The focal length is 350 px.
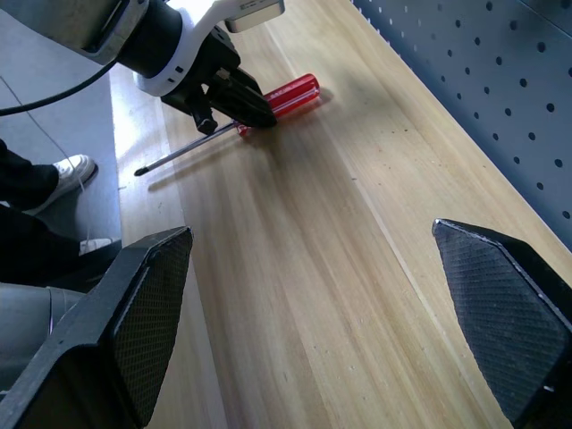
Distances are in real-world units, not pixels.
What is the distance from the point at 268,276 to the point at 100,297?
16.8cm

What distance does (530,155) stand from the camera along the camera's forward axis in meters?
0.23

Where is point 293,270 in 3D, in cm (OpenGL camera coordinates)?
(0.7, -3.6, -22.9)

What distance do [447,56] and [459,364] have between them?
9.12 inches

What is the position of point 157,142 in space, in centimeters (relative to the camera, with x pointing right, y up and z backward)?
(-11.3, 6.5, -31.8)

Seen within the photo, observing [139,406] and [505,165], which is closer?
[139,406]

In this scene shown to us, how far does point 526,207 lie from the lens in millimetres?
224

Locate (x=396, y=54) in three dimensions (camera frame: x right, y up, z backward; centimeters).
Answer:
(10.4, 14.6, -32.2)

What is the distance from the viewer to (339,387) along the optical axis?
0.19 metres

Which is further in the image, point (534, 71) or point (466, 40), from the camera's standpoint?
point (466, 40)

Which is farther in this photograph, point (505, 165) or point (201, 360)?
point (505, 165)

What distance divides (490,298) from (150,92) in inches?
9.35

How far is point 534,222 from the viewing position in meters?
0.22

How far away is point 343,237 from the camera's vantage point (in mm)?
235

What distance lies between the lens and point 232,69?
259 mm

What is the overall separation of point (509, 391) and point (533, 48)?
21.1cm

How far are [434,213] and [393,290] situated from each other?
0.06 meters

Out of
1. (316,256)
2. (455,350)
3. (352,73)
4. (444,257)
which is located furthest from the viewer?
(352,73)

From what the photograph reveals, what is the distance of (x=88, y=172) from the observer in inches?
47.95

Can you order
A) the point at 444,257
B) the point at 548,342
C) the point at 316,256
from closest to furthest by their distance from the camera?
the point at 548,342
the point at 444,257
the point at 316,256

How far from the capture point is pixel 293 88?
0.30 metres

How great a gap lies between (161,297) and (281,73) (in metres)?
0.30

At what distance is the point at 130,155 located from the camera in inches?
12.46
